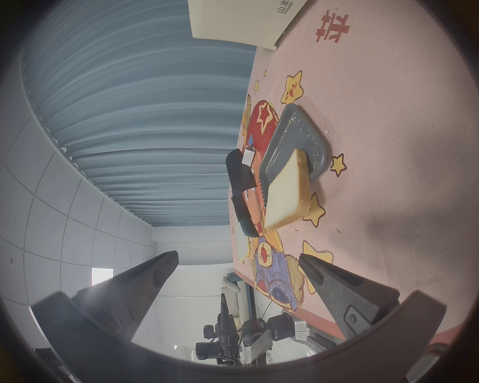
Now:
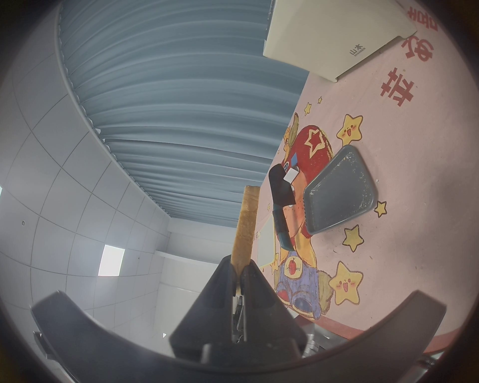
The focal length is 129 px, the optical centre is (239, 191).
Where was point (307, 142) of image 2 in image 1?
[259, 119]
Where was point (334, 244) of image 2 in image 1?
[294, 222]
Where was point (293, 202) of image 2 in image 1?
[254, 185]
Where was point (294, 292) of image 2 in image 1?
[269, 281]
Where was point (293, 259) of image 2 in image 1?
[263, 246]
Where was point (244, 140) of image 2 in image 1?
[210, 134]
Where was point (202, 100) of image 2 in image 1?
[161, 100]
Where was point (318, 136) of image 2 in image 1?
[266, 109]
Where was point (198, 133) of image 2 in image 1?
[163, 134]
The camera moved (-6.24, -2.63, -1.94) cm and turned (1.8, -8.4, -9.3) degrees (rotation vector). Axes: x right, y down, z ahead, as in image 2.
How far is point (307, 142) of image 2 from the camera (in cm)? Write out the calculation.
Same point in image 1: (259, 119)
Lens distortion: too large to triangulate
Estimated depth ≈ 30.5 cm
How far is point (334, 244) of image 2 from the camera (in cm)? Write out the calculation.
Same point in image 1: (294, 222)
Lens distortion: too large to triangulate
Estimated depth ≈ 17.1 cm
